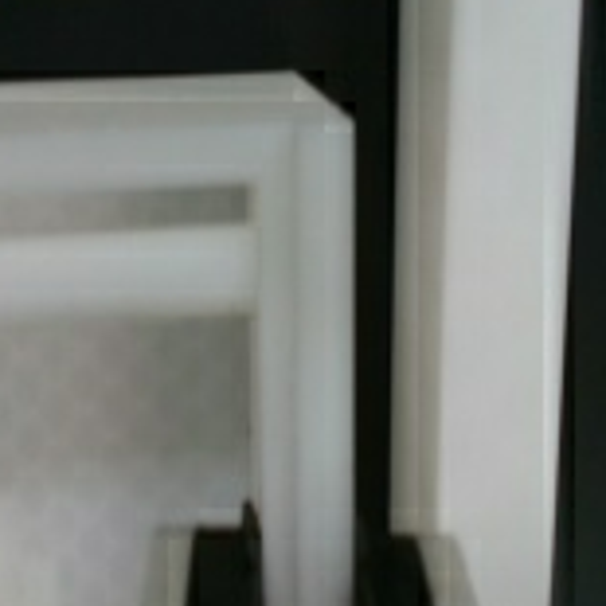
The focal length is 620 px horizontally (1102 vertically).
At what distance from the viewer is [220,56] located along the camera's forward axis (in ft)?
0.396

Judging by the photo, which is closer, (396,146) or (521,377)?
(521,377)

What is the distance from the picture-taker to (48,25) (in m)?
0.116

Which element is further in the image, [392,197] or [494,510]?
[392,197]

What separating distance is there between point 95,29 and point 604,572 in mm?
129

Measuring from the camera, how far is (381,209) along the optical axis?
12.9cm

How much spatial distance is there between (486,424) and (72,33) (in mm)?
87

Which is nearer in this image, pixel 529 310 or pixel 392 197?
pixel 529 310

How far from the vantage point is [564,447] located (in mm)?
142

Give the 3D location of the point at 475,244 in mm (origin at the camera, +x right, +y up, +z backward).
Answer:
(28, 5, -102)

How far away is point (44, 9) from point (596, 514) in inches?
5.21

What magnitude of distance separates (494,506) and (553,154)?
0.034 meters

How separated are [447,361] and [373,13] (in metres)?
0.043

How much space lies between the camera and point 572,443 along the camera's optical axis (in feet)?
0.465

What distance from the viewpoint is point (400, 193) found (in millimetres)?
125

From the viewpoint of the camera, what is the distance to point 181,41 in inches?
4.70

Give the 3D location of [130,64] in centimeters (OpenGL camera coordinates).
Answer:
(-3.4, 2.6, -11.9)

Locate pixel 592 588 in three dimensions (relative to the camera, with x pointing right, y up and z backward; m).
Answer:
(0.066, -0.036, -0.147)

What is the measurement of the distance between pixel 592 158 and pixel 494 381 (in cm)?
4.7

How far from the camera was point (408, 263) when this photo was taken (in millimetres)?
121

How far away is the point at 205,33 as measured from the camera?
12.0 cm
